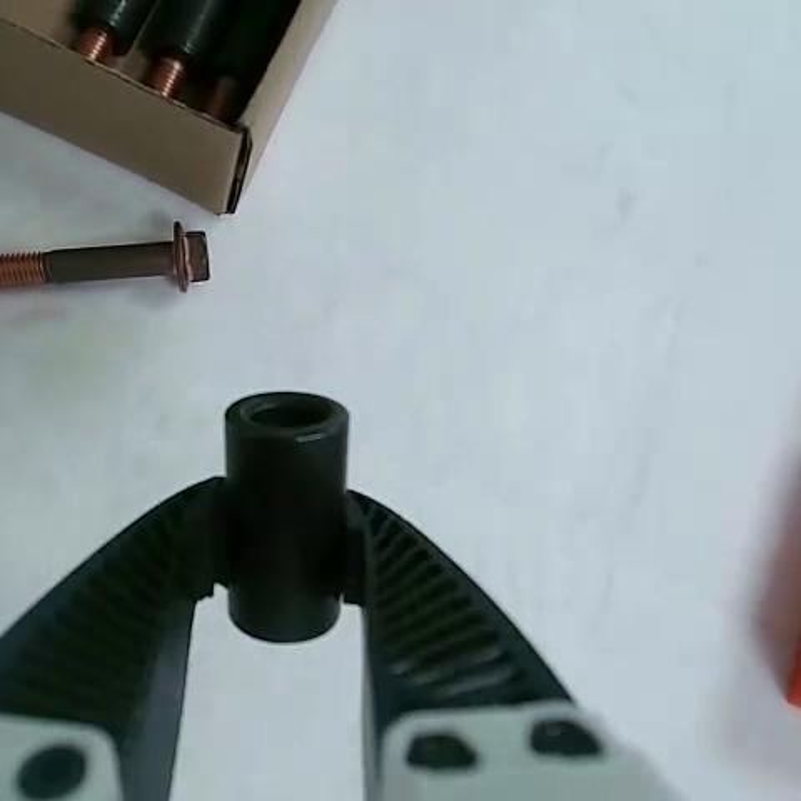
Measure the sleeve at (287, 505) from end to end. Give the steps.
True size ≈ 4.4 cm
Edges: (287, 392), (287, 643)
Size in pixels = 643 - 392 = 251 px
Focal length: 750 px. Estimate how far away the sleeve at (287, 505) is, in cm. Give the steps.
Distance = focal length · true size / size in pixels = 750 · 4.4 / 251 = 13.1 cm
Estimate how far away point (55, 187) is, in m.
0.23
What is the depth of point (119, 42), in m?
0.23
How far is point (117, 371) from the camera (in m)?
0.23
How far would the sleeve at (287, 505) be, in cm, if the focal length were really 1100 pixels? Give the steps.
Distance = focal length · true size / size in pixels = 1100 · 4.4 / 251 = 19.3 cm
